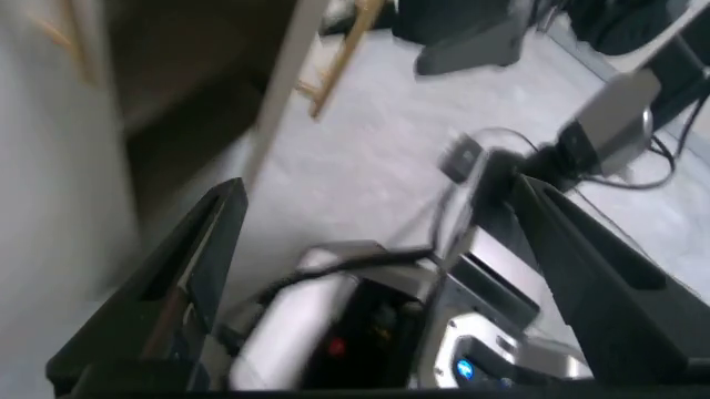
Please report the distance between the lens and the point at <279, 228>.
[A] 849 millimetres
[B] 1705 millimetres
[A] 849 millimetres
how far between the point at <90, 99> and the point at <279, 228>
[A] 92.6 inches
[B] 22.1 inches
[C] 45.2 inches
[B] 22.1 inches
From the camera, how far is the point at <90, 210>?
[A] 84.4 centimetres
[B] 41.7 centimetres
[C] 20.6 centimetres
[B] 41.7 centimetres
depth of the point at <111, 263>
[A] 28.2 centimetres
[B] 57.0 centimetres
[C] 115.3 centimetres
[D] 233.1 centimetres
[B] 57.0 centimetres
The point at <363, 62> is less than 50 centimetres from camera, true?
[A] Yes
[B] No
[B] No
